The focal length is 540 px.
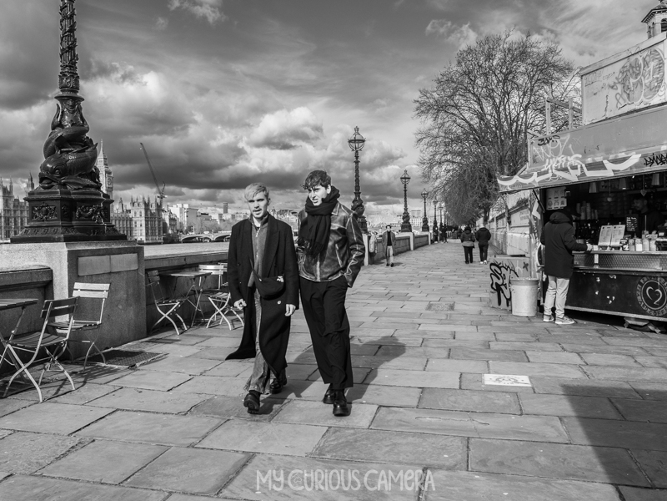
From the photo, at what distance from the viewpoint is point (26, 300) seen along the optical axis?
16.3 ft

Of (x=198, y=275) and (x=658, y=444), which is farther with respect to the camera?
(x=198, y=275)

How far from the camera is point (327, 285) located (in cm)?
417

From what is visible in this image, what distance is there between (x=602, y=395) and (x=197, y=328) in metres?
5.70

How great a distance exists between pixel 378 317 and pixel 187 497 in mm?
6567

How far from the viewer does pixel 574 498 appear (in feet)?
9.06

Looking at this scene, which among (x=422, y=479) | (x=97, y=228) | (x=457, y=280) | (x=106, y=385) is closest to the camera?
(x=422, y=479)

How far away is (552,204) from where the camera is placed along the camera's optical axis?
934 centimetres

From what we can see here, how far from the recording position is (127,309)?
274 inches

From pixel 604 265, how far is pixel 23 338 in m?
7.53

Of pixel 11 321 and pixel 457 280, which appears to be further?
pixel 457 280

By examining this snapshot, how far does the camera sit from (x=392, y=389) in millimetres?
4860

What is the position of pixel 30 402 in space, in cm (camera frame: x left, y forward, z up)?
(256, 458, -128)

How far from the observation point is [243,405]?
433 cm

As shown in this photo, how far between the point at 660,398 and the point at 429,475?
8.36ft

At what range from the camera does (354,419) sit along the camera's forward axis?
4.06m

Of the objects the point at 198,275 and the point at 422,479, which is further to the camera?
the point at 198,275

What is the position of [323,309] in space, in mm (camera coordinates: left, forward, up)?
(81, 4214, -462)

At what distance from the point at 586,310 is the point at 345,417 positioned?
18.5 feet

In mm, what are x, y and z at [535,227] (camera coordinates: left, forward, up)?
(-3629, 9534, 410)

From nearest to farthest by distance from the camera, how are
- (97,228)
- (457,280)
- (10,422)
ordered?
1. (10,422)
2. (97,228)
3. (457,280)

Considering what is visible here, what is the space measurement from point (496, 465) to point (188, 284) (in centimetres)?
677

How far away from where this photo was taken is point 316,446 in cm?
355
